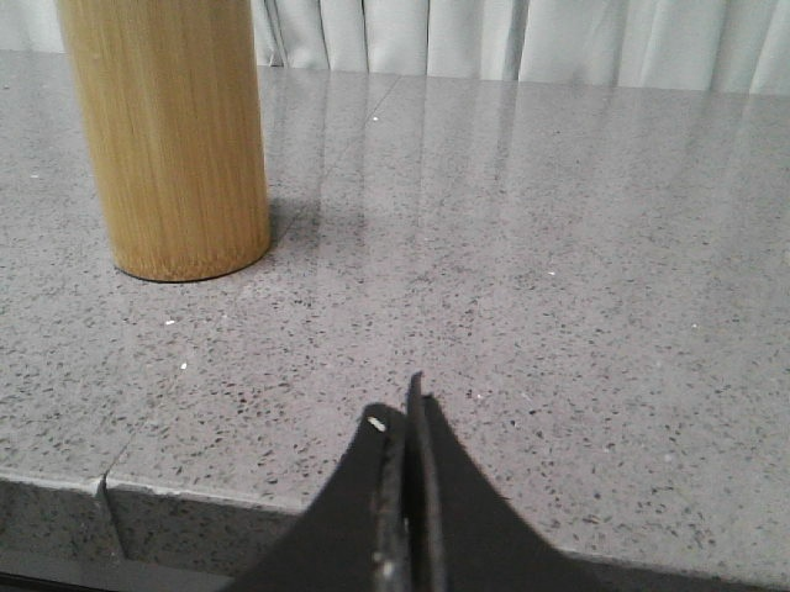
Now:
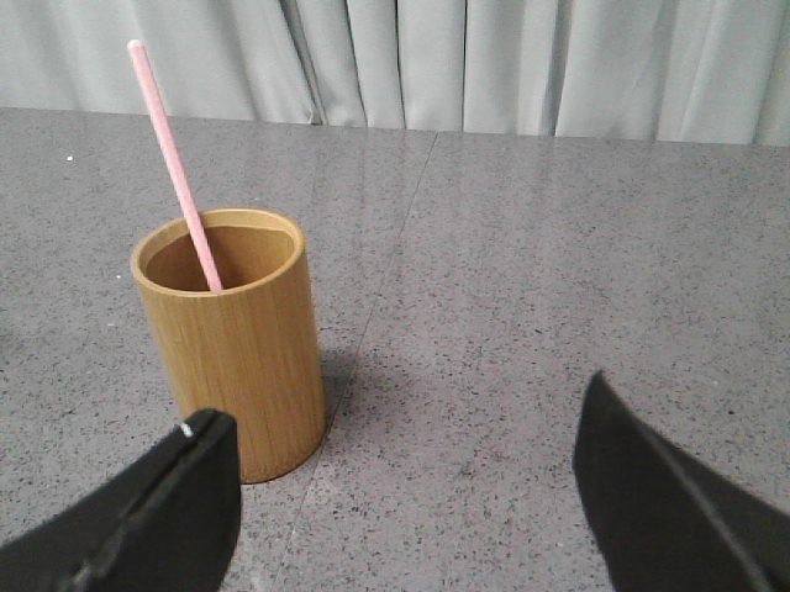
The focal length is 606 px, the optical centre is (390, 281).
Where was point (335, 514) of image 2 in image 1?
[274, 305]
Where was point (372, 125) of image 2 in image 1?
[334, 67]
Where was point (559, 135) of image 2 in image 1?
[522, 79]
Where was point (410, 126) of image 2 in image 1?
[373, 69]
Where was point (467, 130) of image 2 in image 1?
[430, 74]
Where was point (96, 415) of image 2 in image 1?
[5, 234]
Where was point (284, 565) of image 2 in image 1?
[211, 339]
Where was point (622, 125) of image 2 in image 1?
[584, 72]
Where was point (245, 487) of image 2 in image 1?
[170, 285]
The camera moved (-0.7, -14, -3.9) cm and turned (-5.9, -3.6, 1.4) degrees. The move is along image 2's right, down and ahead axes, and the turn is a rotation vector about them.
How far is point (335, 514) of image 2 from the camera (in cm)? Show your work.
In image 1: (274, 305)
Lens distortion: small
Without the rotation = (274, 305) rotated by (5.9, 3.6, -1.4) degrees = (313, 245)
Parallax in y = 245 - 514 = -269 px
Pixels from centre = 245 - 281 = -36 px
Depth = (focal length · move down - pixels from centre · move ahead) / parallax = (606 · (-14) - (-36) · (-3.9)) / (-269) = (-8484 - 140.4) / (-269) = -8624.4 / (-269) = 32.1 cm
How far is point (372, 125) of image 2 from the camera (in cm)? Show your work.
In image 1: (334, 67)
Lens distortion: small
Without the rotation = (334, 67) rotated by (5.9, 3.6, -1.4) degrees = (364, -4)
Parallax in y = -4 - 125 = -129 px
Pixels from centre = -4 - 281 = -285 px
Depth = (focal length · move down - pixels from centre · move ahead) / parallax = (606 · (-14) - (-285) · (-3.9)) / (-129) = (-8484 - 1111.5) / (-129) = -9595.5 / (-129) = 74.4 cm
